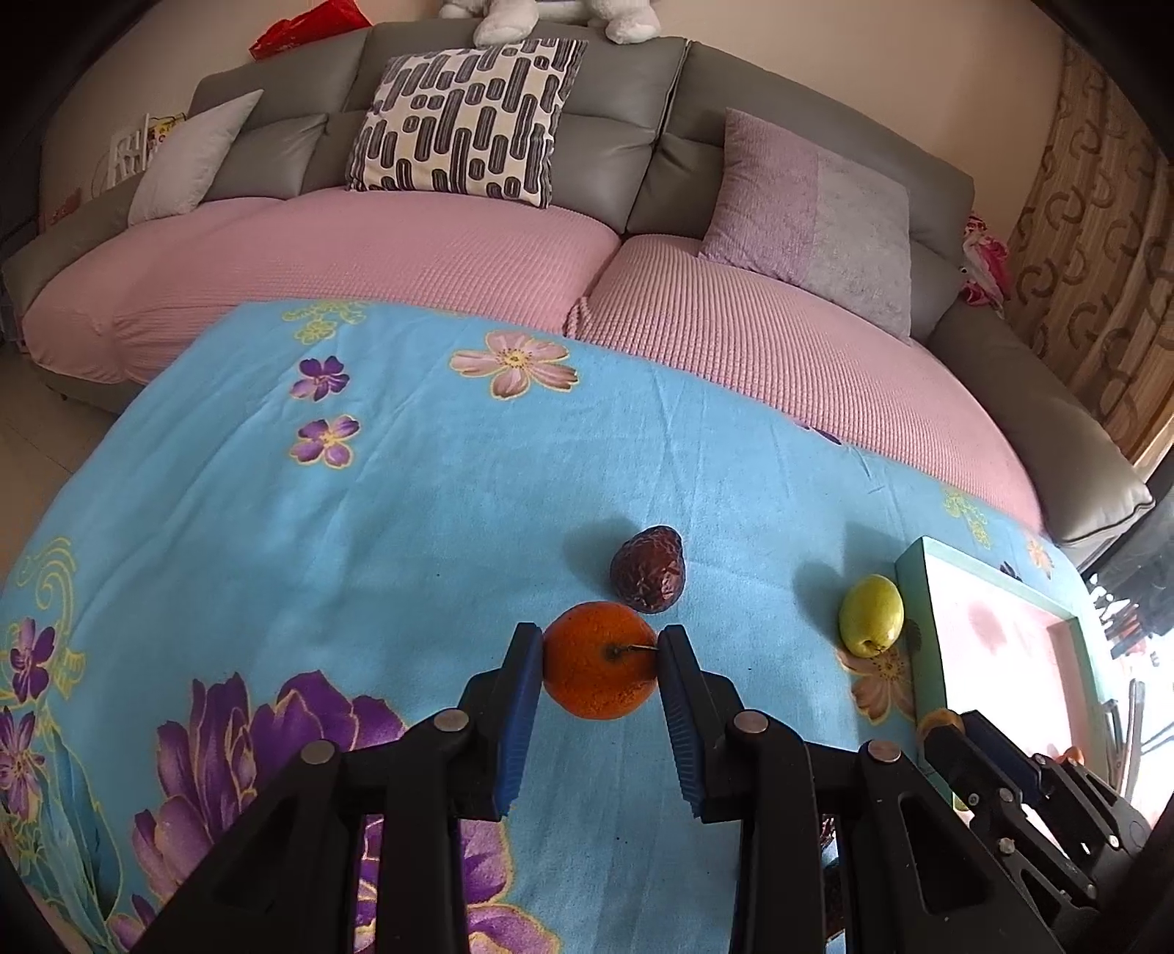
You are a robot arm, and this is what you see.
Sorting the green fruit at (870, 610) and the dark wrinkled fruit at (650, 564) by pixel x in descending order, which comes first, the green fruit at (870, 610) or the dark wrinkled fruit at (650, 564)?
the green fruit

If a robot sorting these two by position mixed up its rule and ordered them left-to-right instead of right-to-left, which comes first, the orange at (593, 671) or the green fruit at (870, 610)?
the orange

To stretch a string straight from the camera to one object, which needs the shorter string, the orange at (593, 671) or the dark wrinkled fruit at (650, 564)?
the orange

